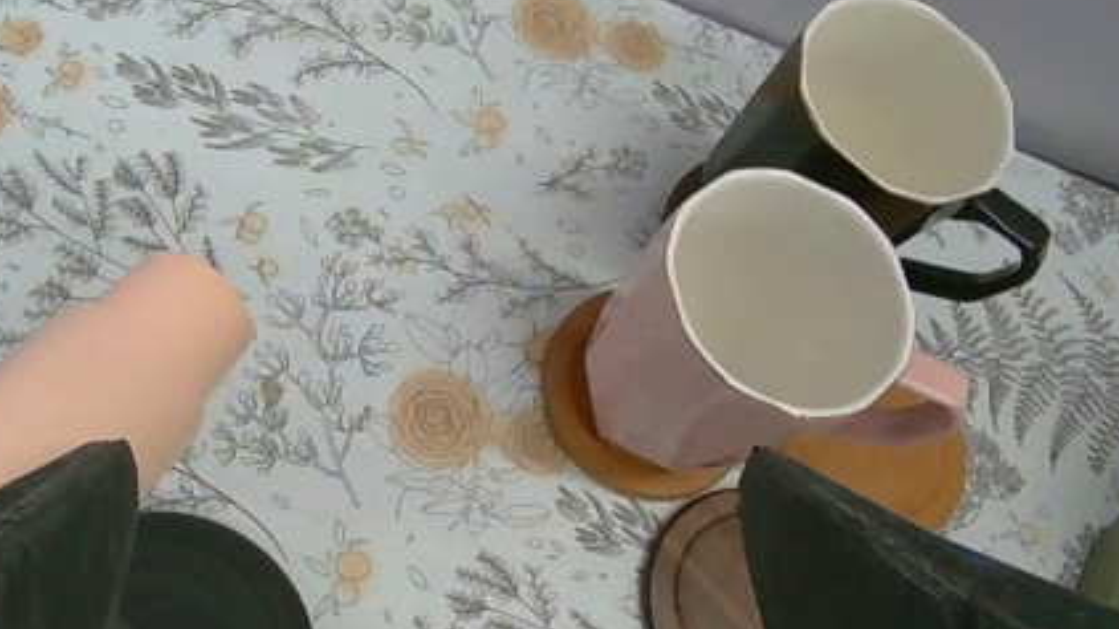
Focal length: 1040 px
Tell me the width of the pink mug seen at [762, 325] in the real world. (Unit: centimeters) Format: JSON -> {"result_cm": 10.1}
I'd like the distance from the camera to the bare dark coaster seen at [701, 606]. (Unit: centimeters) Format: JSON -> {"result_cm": 39.5}
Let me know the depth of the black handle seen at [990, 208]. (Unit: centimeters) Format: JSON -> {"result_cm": 36.2}
